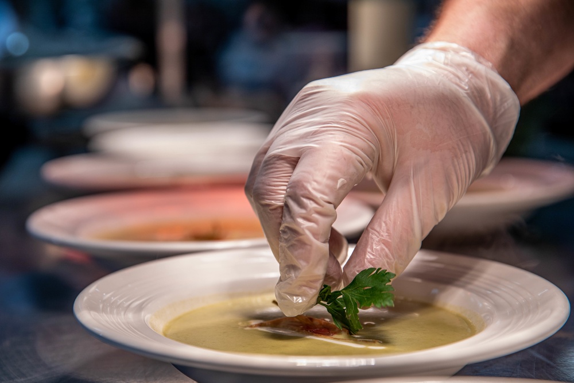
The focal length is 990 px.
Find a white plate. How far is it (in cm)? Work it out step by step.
Pixel: (155, 209)
Opposite edges: (26, 226), (371, 212)
Size in the image = √((371 − 26)² + (226 − 212)²) = 345 px
Actual size ≈ 28.0 cm
Distance = focal length × actual size / size in the image = 990 × 28.0 / 345 = 80.3 cm
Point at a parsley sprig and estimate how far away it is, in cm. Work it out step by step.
Pixel: (357, 297)
Opposite edges: (329, 313), (394, 276)
Size in the image = √((394 − 329)² + (313 − 276)²) = 75 px
Actual size ≈ 4.0 cm
Distance = focal length × actual size / size in the image = 990 × 4.0 / 75 = 52.8 cm
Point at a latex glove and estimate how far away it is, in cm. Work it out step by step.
Pixel: (388, 143)
Opposite edges: (271, 247), (491, 68)
Size in the image = √((491 − 271)² + (247 − 68)²) = 284 px
Actual size ≈ 16.5 cm
Distance = focal length × actual size / size in the image = 990 × 16.5 / 284 = 57.5 cm
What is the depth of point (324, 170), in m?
0.530
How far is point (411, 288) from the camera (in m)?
0.590
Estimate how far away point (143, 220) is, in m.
0.835
